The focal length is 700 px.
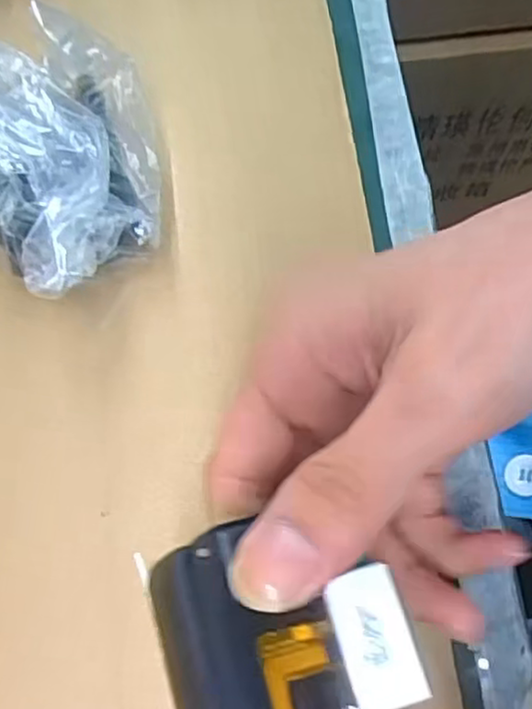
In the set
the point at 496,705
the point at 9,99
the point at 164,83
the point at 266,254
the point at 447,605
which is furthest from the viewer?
the point at 164,83

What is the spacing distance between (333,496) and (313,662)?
43 mm

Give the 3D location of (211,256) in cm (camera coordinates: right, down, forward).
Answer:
(-2.0, -3.6, 26.3)

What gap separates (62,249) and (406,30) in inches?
16.27

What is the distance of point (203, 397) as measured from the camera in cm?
24.0

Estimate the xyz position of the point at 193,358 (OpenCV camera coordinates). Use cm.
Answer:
(-2.5, 0.2, 24.4)

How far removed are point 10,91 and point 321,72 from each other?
12.7 centimetres

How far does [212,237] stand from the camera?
267 mm

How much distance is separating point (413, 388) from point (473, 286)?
0.090ft

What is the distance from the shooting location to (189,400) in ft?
0.790

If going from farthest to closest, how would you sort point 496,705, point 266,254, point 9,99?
point 266,254 > point 9,99 > point 496,705

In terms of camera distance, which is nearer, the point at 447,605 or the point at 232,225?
the point at 447,605

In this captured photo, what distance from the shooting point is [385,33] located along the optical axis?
1.009 ft

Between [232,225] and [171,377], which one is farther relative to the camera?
[232,225]

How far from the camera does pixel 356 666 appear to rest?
0.516 ft

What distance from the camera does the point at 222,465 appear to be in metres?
0.187

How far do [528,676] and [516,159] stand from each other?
55.6 cm

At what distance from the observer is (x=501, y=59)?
1.783 ft

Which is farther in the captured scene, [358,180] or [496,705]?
[358,180]

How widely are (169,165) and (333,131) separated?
0.067 m

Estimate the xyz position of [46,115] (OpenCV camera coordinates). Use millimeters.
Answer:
(-72, -78, 239)

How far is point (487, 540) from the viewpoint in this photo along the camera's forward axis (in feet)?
0.631

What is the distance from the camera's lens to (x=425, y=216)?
0.897 ft
